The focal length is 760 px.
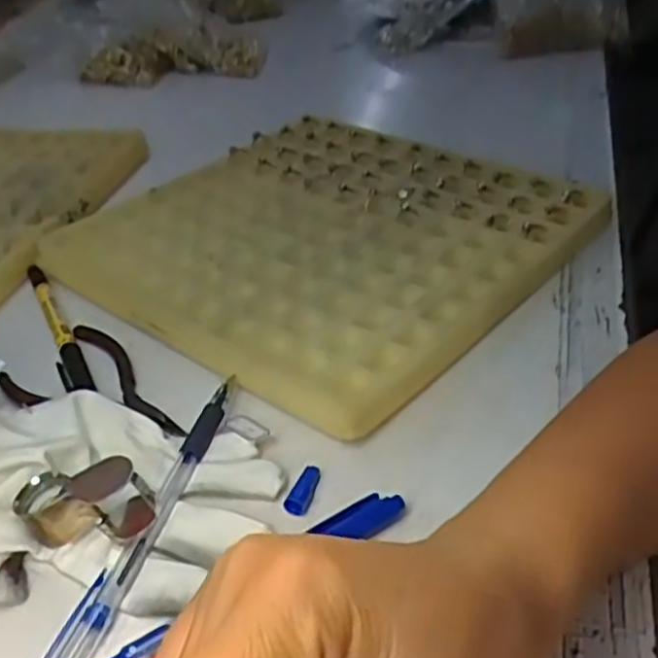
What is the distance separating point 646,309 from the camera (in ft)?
4.738

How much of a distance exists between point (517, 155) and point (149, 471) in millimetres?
692

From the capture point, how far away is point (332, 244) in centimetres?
45.5

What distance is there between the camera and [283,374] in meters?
0.361

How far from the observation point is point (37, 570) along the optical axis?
0.299 m

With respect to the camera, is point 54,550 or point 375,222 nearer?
point 54,550

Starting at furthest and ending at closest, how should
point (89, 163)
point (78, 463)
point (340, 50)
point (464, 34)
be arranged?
point (340, 50) > point (464, 34) > point (89, 163) > point (78, 463)

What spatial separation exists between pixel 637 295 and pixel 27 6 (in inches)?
44.37

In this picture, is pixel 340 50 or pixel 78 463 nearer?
pixel 78 463

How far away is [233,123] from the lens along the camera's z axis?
742mm

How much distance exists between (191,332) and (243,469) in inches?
3.78

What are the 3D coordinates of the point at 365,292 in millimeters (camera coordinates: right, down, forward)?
(20, -20, 413)

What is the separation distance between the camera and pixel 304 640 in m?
0.147

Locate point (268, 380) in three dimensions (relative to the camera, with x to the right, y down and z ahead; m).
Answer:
(-0.029, 0.025, 0.366)

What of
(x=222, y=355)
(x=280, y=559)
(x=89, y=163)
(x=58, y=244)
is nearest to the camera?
(x=280, y=559)

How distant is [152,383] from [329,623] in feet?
0.943

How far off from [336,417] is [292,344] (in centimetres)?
5.3

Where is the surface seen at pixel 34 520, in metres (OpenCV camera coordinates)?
(-0.117, 0.076, 0.298)

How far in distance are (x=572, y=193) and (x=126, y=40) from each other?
51.5cm

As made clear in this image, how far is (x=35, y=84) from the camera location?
0.812 metres

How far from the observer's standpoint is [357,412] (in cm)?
33.9

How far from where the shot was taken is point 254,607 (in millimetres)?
151

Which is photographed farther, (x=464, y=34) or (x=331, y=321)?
(x=464, y=34)
